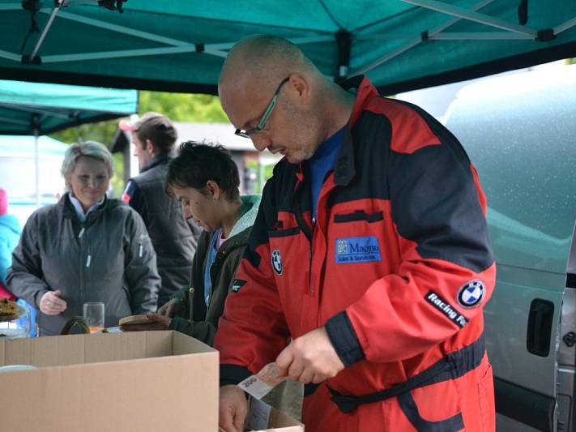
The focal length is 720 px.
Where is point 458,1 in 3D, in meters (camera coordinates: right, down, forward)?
(0.68, -0.86, 2.87)

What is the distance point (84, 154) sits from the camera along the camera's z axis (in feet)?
14.3

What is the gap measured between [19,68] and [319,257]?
2.18 metres

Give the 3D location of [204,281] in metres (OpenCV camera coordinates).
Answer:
(-0.37, 0.29, 3.16)

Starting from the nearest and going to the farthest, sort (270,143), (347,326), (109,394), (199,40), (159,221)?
1. (109,394)
2. (347,326)
3. (270,143)
4. (199,40)
5. (159,221)

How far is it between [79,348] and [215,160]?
1556mm

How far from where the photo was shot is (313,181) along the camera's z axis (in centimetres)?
202

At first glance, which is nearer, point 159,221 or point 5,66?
point 5,66

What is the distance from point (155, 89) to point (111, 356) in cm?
232

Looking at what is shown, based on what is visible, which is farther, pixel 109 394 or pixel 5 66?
pixel 5 66

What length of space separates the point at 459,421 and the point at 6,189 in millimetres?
11614

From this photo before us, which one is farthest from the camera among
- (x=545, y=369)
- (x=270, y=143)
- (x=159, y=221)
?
(x=159, y=221)

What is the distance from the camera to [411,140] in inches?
70.2

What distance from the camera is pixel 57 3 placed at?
2.70 meters

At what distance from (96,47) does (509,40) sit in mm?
1870

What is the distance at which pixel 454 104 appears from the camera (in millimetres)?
3802

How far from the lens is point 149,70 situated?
3.61 metres

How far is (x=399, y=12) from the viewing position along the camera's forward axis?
3.26m

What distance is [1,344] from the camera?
1567 mm

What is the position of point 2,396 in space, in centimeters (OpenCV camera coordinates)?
(-47, 30, 119)

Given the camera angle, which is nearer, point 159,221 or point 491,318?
point 491,318

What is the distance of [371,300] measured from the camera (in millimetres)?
1552

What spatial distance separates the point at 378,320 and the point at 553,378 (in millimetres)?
1637
